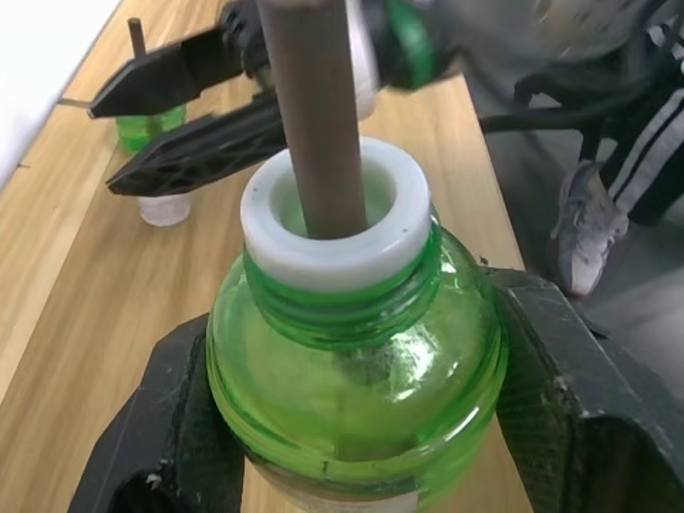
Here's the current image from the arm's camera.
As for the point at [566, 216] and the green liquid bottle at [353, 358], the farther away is the point at [566, 216].
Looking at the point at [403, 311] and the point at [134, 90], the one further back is the point at [134, 90].
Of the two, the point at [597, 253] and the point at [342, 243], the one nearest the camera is the point at [342, 243].
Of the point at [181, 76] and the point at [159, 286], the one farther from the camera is the point at [159, 286].
